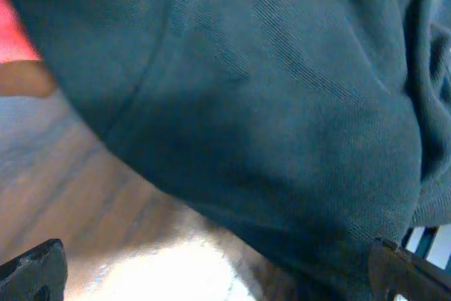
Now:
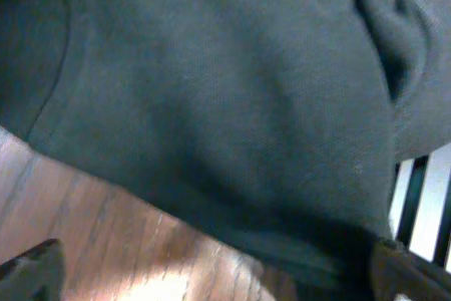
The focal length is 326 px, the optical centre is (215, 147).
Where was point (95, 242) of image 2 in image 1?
[128, 243]
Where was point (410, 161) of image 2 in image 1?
[422, 229]
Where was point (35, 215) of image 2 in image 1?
[80, 206]
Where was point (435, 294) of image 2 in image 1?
on the gripper
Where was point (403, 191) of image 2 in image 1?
hidden
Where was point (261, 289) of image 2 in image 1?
out of view
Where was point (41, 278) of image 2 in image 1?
on the gripper
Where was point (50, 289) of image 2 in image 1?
on the gripper
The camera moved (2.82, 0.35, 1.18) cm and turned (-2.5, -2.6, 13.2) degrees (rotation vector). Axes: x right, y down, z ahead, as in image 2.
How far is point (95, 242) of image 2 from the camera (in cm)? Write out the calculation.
In image 1: (128, 243)
Lens distortion: small
Corrected for the turn = (128, 243) rotated by (2.5, 2.6, -13.2) degrees = (167, 242)
Shift in x = 167 - 95 = 72 px
Pixels from centre = 167 - 215 = -48 px
Depth = (focal length · move right - pixels from centre · move ahead) / shift = (326 · 2.82 - (-48) · 1.18) / 72 = (919.32 - (-56.64)) / 72 = 975.96 / 72 = 13.6 cm
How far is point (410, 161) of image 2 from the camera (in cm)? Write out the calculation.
In image 1: (422, 229)
Lens distortion: small
Corrected for the turn = (422, 229) rotated by (2.5, 2.6, -13.2) degrees = (454, 164)
Shift in x = 454 - 410 = 44 px
Pixels from centre = 454 - 215 = 239 px
Depth = (focal length · move right - pixels from centre · move ahead) / shift = (326 · 2.82 - 239 · 1.18) / 44 = (919.32 - 282.02) / 44 = 637.3 / 44 = 14.5 cm
